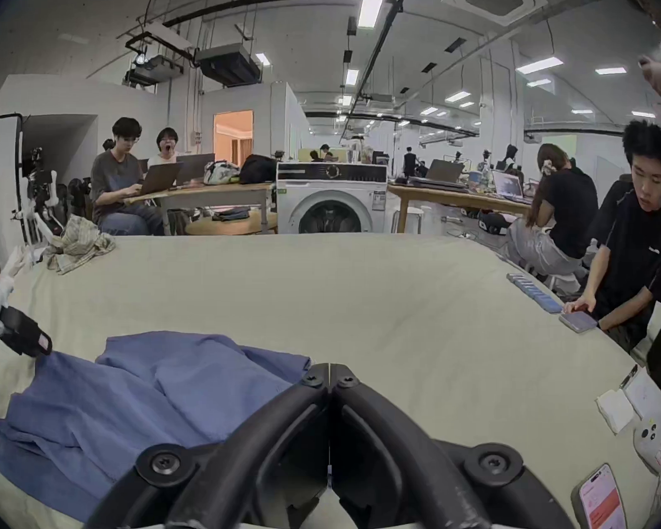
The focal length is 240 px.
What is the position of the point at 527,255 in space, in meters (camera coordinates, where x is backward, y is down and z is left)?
(-1.044, -0.049, -1.113)

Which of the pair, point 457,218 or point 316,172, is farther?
point 457,218

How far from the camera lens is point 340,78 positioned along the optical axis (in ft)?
19.22

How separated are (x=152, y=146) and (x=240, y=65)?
2766 millimetres

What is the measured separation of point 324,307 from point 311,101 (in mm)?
7926

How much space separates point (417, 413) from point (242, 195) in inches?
51.40

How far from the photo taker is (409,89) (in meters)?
6.21

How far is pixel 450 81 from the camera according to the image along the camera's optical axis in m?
5.09

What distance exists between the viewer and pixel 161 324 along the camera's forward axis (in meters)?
0.35

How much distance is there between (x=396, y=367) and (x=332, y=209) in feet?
3.47

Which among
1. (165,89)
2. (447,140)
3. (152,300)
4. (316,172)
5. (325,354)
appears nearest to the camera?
(325,354)

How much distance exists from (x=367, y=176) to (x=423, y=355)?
3.377ft

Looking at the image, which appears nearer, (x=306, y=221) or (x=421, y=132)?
(x=306, y=221)

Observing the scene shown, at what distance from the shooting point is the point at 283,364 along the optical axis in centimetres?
27.1

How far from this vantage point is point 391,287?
0.52 meters

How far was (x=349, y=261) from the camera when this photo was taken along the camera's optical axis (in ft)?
2.16

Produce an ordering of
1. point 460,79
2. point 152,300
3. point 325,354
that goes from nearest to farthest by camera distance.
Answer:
point 325,354 → point 152,300 → point 460,79

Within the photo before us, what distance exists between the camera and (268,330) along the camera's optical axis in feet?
1.20

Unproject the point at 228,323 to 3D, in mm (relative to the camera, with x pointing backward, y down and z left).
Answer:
(-375, 101, 174)

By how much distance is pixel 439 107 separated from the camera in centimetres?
584.5

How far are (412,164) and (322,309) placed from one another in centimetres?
700.4

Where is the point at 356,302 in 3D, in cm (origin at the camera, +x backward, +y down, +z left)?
(-45.8, 7.4, -5.1)

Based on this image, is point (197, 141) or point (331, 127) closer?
point (197, 141)
